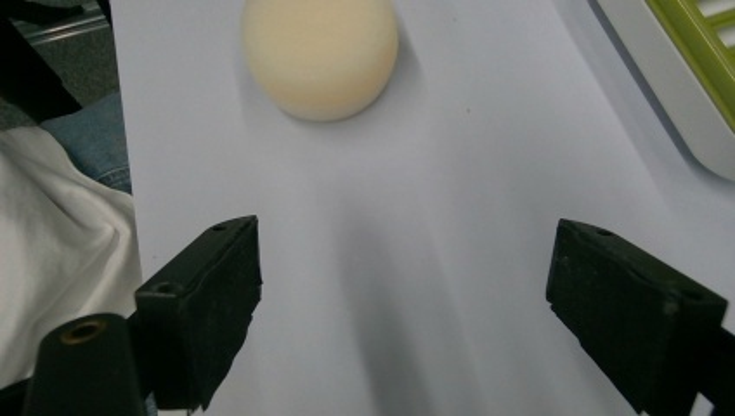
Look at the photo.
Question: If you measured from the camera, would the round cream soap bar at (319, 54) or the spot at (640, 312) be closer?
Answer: the spot at (640, 312)

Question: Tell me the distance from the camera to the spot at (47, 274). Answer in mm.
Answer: about 227mm

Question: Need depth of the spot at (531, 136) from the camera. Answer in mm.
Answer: about 167mm

